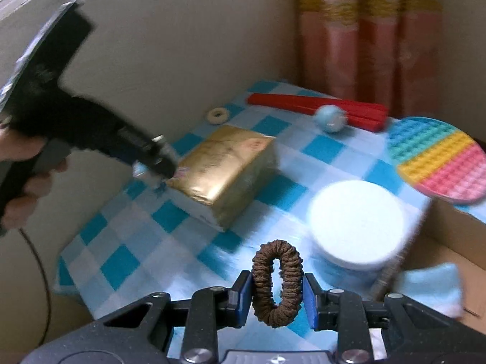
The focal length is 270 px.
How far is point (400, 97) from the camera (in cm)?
66.1
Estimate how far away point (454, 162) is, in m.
0.356
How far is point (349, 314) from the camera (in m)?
0.085
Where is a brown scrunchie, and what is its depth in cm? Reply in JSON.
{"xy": [275, 316], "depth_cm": 13.8}
